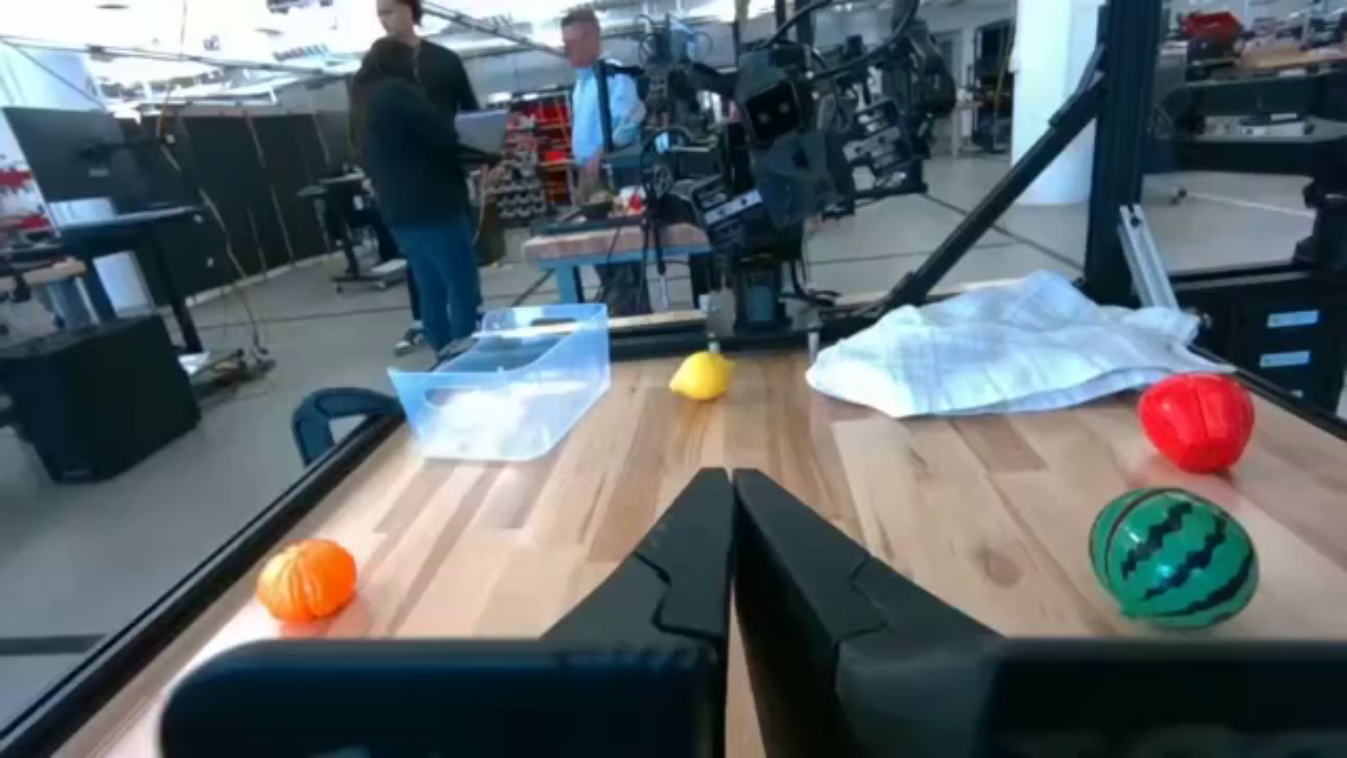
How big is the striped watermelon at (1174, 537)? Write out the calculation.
Real size ≈ 6.0 cm
Opposite edges: (1174, 489), (1174, 626)
Apparent size = 626 − 489 = 137 px
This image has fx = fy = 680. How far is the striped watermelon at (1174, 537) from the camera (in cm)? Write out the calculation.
Depth = focal length × real size ÷ apparent size = 680 × 6.0 ÷ 137 = 29.8 cm
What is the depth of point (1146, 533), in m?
0.302
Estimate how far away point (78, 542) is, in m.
2.400
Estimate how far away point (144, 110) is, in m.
3.931
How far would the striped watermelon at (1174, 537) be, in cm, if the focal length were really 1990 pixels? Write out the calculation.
Depth = focal length × real size ÷ apparent size = 1990 × 6.0 ÷ 137 = 87.2 cm
